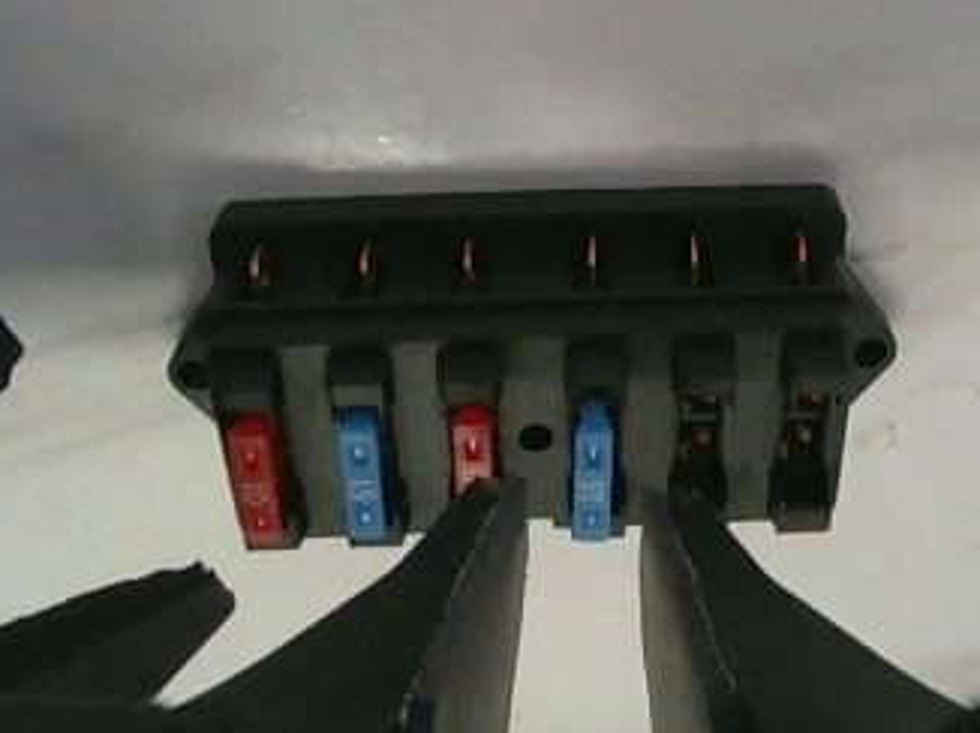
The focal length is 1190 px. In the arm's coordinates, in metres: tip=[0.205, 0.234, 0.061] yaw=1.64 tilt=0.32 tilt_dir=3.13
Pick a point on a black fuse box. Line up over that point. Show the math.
Black fuse box: at (530, 361)
Going straight down, the gripper lands at: (559, 418)
Gap right in the picture ≈ -0.004 m
Gap up in the picture ≈ 0.007 m
Picture right, in the arm's axes = (cos(yaw), sin(yaw)) = (cos(1.64), sin(1.64)) = (-0.069, 0.998)
Picture up, in the arm's axes = (-sin(yaw), cos(yaw)) = (-0.998, -0.069)
Move = gap right × picture right + gap up × picture up = -0.004 × (-0.069, 0.998) + 0.007 × (-0.998, -0.069) = (-0.007, -0.004) m
Target = tip + move = (0.205, 0.234) + (-0.007, -0.004) = (0.198, 0.230) m
Distance to move = √((-0.007)² + (-0.004)²) = 0.008 m
Lined up already (within 0.02 m)? 0.008 < 0.02, so yes
